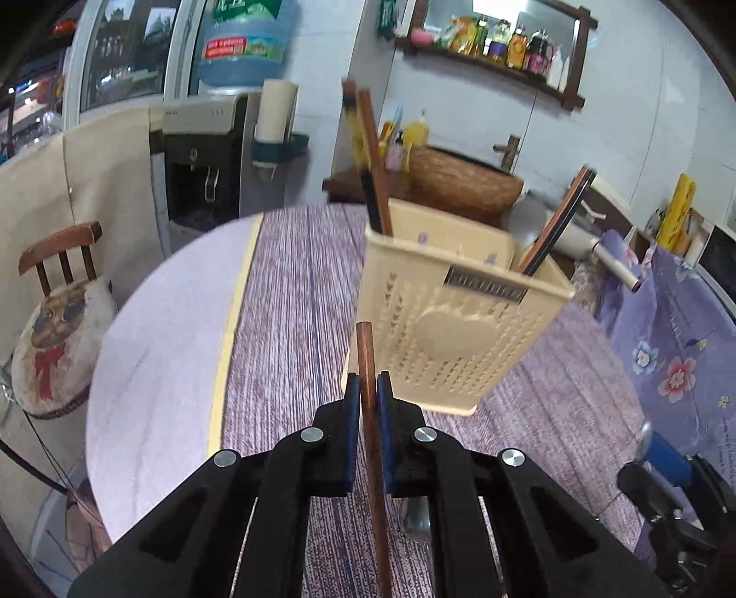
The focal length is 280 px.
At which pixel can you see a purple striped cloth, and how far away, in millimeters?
(294, 295), 335 millimeters

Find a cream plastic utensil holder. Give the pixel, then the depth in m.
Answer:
(453, 329), 0.177 m

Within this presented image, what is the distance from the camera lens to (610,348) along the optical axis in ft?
1.266

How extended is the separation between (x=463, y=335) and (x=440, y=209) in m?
0.625

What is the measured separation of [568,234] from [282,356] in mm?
765

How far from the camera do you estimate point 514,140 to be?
806 mm

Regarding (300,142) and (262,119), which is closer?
(262,119)

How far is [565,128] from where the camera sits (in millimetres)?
754

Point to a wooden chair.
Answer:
[59, 295]

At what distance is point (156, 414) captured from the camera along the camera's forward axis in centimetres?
17.9

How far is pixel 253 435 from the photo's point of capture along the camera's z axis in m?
0.195

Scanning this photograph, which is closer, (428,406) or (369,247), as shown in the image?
(369,247)

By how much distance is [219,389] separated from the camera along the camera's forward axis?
0.218 metres

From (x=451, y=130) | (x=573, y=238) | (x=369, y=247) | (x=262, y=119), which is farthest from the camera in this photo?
(x=451, y=130)

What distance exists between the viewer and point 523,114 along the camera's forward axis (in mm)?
795

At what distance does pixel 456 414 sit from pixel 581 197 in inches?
9.03

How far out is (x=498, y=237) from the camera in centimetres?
20.1

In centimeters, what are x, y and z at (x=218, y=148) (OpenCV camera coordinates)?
(-38.1, -40.7, 55.7)

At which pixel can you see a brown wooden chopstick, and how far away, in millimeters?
[368,368], 125 millimeters

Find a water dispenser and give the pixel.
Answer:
[206,157]

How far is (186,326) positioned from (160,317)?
0.132 feet

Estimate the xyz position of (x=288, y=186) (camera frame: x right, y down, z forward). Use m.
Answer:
(-0.277, -0.418, 0.876)
